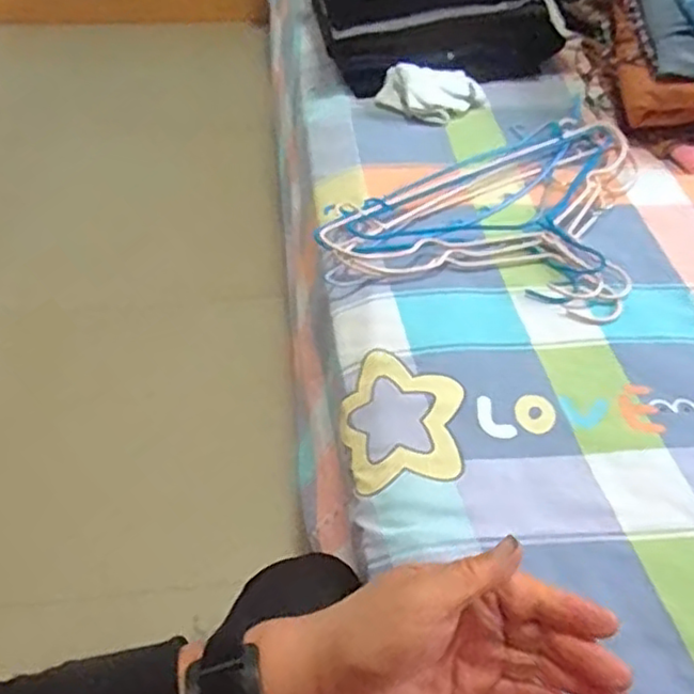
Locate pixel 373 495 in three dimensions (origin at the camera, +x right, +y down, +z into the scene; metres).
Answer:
(0.024, 0.134, 0.640)

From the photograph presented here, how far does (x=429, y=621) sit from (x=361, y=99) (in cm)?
84.5

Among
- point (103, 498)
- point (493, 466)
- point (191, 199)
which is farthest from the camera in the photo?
point (191, 199)

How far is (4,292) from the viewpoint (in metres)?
1.431

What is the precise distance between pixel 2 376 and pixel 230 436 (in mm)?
464

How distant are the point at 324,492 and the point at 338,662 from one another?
52.1 cm

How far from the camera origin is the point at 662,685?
0.542 meters

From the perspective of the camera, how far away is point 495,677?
1.145ft

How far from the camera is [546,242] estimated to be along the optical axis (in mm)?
819

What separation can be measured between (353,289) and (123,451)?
873 millimetres

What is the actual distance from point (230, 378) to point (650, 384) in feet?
3.229

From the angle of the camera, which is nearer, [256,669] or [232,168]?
[256,669]

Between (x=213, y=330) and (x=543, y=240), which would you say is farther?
(x=213, y=330)

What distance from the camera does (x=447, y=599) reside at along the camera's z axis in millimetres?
315

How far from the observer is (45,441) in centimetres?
142.1

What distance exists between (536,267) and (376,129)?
33.1 centimetres

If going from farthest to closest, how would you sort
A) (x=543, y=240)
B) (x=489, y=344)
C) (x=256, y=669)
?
(x=543, y=240) → (x=489, y=344) → (x=256, y=669)

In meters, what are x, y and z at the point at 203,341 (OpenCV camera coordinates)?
(-0.306, -0.012, 1.512)

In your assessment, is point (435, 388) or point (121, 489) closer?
point (435, 388)

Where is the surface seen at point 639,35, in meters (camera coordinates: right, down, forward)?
(0.411, -0.438, 1.000)

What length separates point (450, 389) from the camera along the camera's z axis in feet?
2.281

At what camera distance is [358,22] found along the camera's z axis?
0.966 meters

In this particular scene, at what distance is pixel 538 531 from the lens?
0.609 meters
